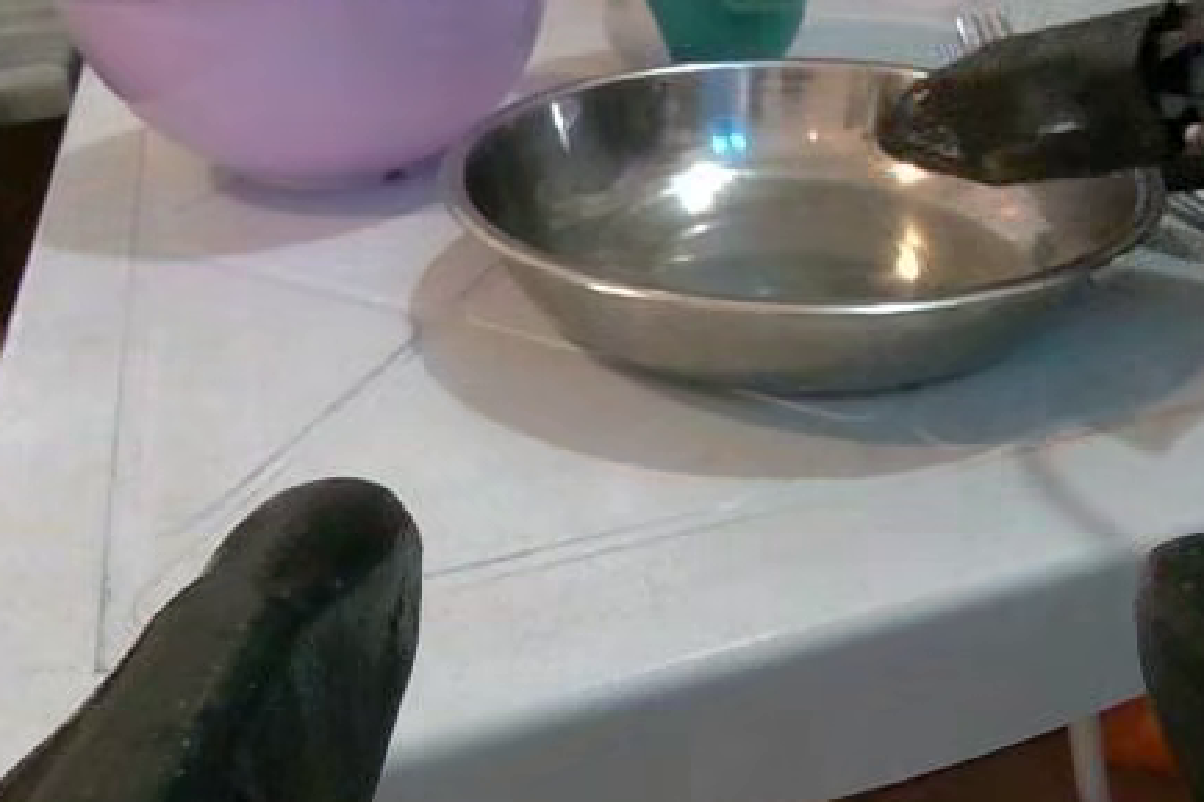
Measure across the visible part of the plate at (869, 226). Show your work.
Physical size ≈ 13.4 cm
Edge pixels: (464, 226), (1155, 226)
Size in pixels = 1155 − 464 = 691 px
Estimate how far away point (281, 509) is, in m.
0.086
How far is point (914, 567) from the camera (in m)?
0.179
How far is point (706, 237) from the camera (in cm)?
28.2
